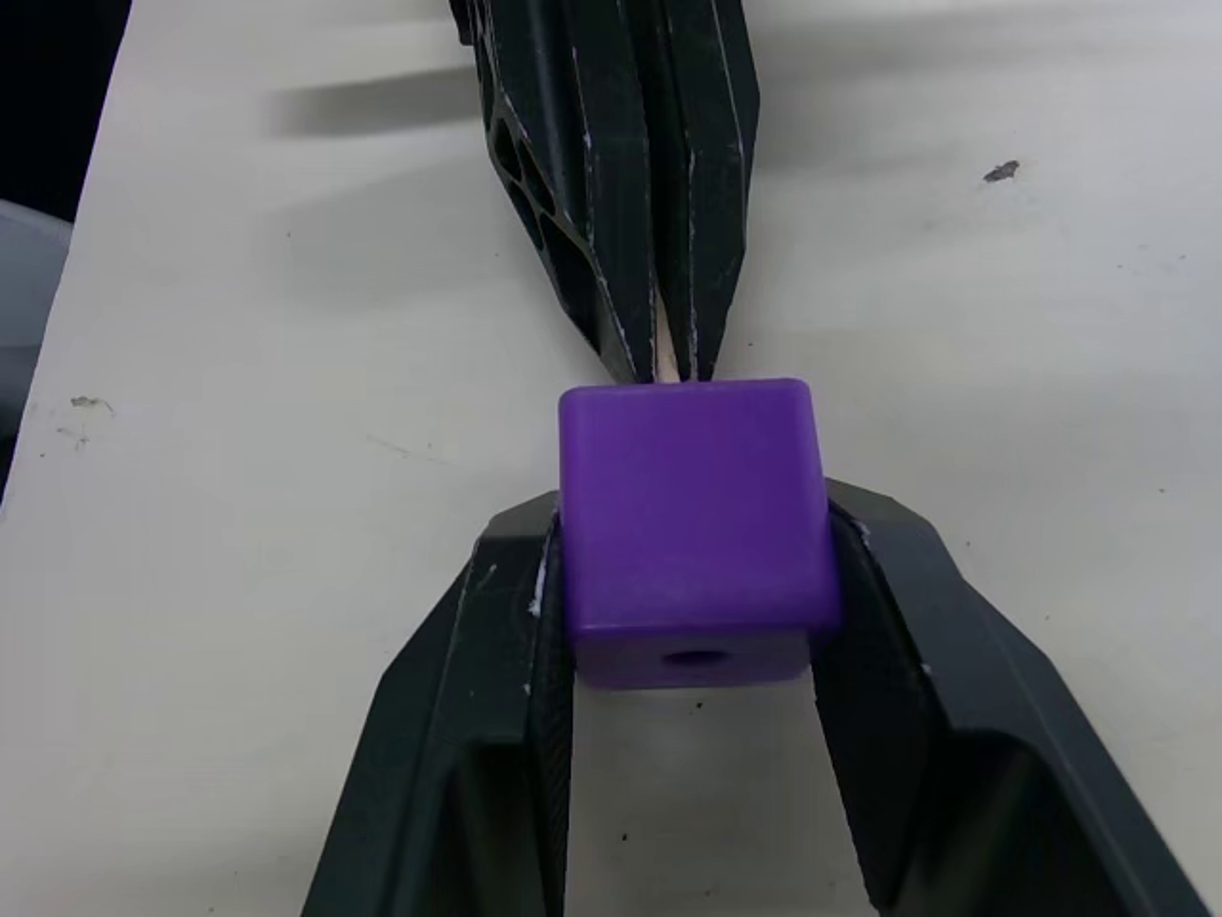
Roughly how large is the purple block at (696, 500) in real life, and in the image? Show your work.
Actual size ≈ 3.4 cm
Edges: (690, 384), (707, 684)
Size in pixels = √((707 - 690)² + (684 - 384)²) = 300 px
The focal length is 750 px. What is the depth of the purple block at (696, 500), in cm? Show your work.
Depth = focal length · actual size / size in pixels = 750 · 3.4 / 300 = 8.5 cm
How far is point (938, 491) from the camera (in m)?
0.10
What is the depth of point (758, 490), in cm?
7.7
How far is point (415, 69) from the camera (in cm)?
14.2
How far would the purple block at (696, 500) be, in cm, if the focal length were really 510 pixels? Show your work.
Depth = focal length · actual size / size in pixels = 510 · 3.4 / 300 = 5.8 cm
